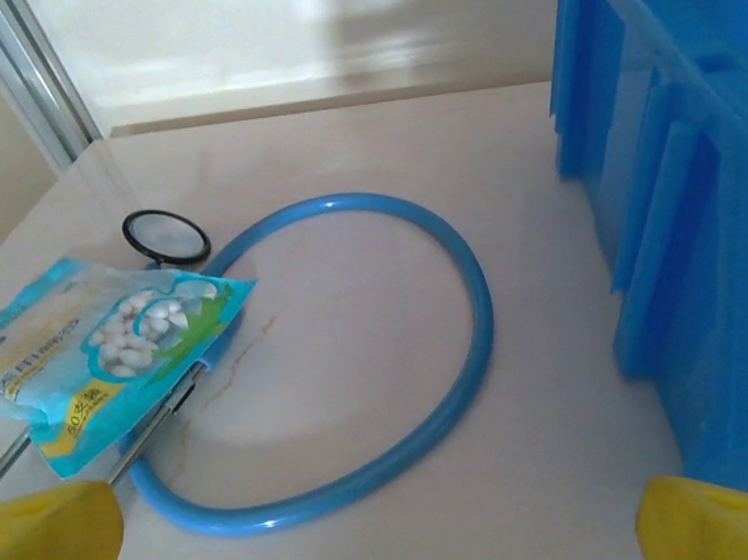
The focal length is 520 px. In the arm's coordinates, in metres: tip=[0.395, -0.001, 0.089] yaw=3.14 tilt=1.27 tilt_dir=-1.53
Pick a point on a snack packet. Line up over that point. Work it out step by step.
Snack packet: pixel (105, 348)
Spot straight below the gripper: below the picture
Error right in the picture ≈ -0.108 m
Error up in the picture ≈ 0.090 m
Picture right, in the arm's axes = (cos(yaw), sin(yaw)) = (cos(3.14), sin(3.14)) = (-1.000, 0.002)
Picture up, in the arm's axes = (-sin(yaw), cos(yaw)) = (-0.002, -1.000)
Move = error right × picture right + error up × picture up = -0.108 × (-1.000, 0.002) + 0.090 × (-0.002, -1.000) = (0.108, -0.090) m
New position = tip + move = (0.395, -0.001) + (0.108, -0.090) = (0.503, -0.091) m
Length of the move = √(0.108² + (-0.090)²) = 0.141 m
Lined up already (within 0.02 m)? 0.141 ≥ 0.02, so no
